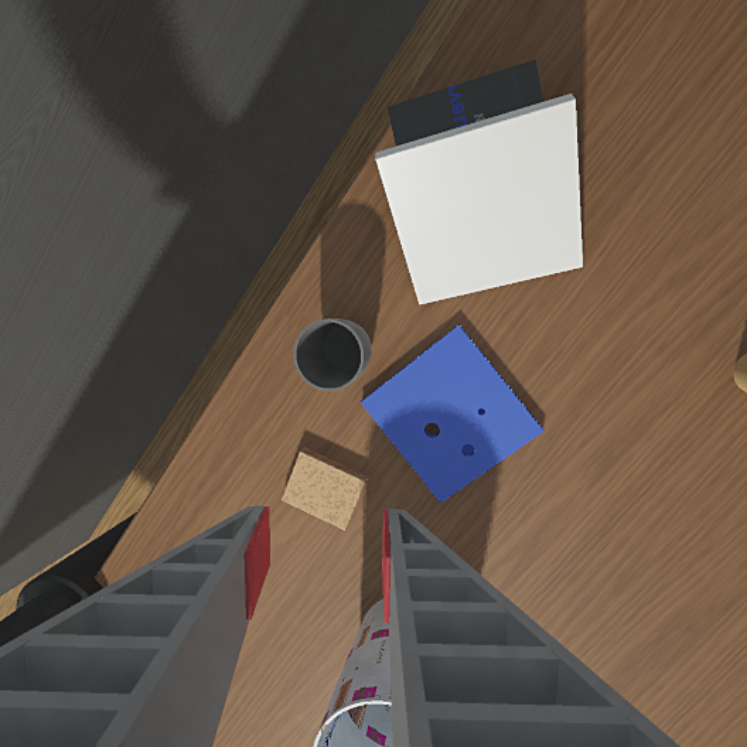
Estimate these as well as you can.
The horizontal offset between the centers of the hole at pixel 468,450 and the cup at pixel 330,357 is 12 centimetres.
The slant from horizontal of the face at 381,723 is 88 deg.
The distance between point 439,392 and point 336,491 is 11 centimetres.
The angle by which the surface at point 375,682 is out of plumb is 1 deg.
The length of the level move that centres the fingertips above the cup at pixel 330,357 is 6 centimetres.
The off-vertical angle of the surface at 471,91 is 90 deg.
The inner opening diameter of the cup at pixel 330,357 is 5 centimetres.
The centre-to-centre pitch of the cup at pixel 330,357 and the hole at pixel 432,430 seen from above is 9 centimetres.
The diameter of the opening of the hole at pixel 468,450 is 1 centimetre.
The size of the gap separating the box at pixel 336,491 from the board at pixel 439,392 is 4 centimetres.
